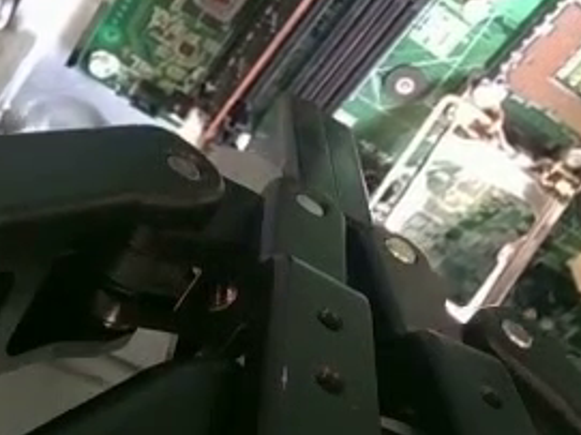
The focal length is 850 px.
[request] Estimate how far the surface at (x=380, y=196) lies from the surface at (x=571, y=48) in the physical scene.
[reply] Approximately 6.7 centimetres.
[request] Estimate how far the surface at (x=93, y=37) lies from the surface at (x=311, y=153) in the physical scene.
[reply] Approximately 11.5 centimetres.
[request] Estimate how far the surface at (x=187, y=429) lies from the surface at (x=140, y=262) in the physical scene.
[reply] Approximately 3.5 centimetres.
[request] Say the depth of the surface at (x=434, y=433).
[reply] Approximately 8.9 centimetres.
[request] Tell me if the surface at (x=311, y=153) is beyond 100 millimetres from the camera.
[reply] Yes.
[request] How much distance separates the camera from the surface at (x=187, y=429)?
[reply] Approximately 7.9 centimetres.
